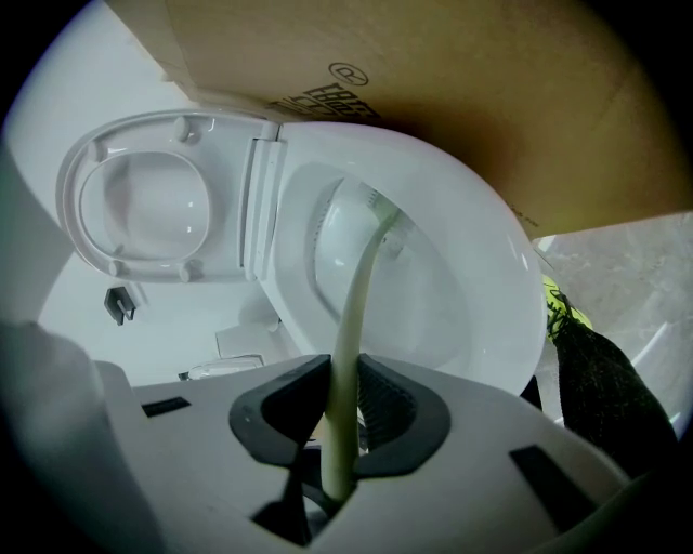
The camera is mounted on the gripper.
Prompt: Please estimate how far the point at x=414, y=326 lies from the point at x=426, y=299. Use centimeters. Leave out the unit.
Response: 6.2

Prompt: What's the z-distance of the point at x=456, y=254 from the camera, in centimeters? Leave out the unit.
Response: 10.6

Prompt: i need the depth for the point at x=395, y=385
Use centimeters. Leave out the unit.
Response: 6.8

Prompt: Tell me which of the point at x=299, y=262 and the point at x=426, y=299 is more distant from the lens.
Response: point at x=299, y=262

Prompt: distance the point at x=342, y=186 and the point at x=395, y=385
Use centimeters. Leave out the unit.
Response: 35.9

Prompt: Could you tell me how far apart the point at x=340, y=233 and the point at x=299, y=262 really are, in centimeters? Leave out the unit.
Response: 13.0

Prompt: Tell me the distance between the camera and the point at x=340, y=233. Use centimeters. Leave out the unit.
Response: 41.7

